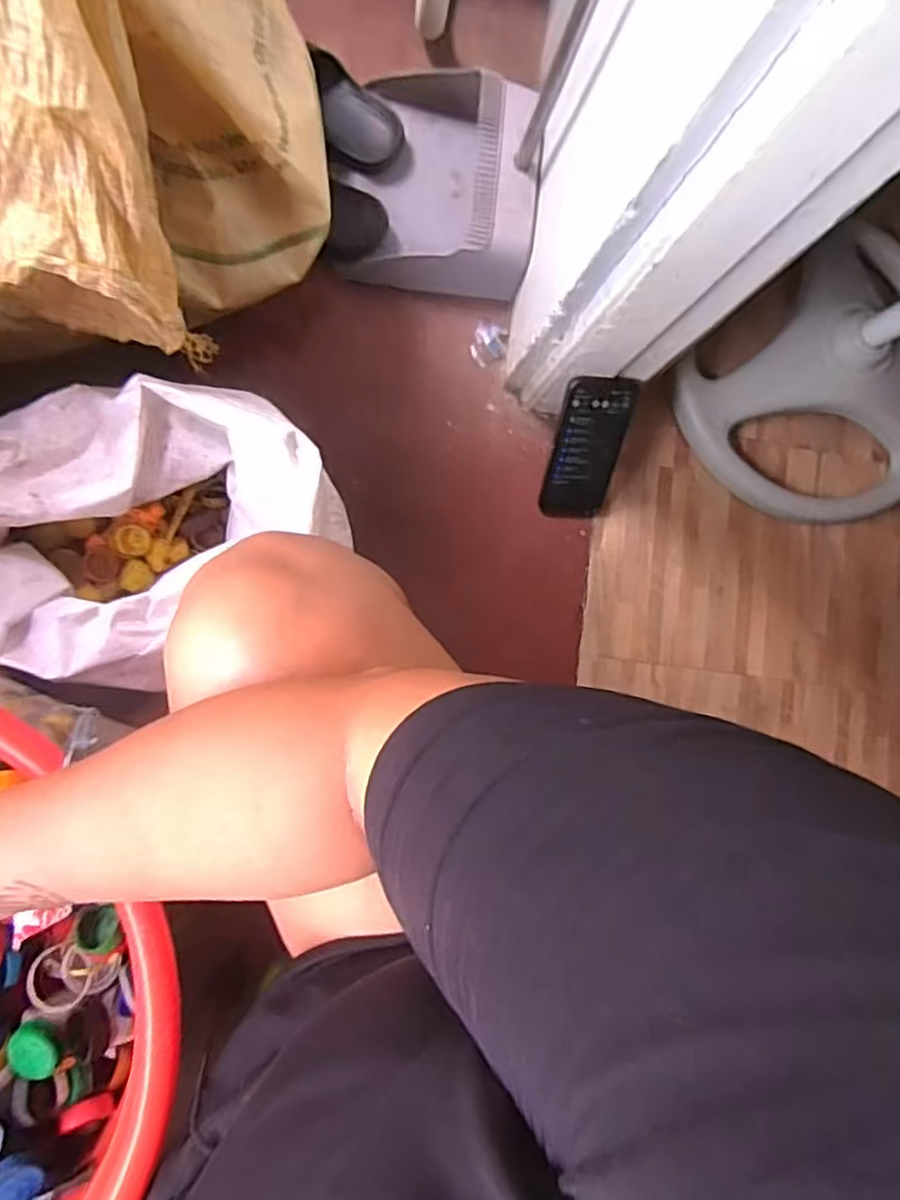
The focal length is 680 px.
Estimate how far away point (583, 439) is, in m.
0.772
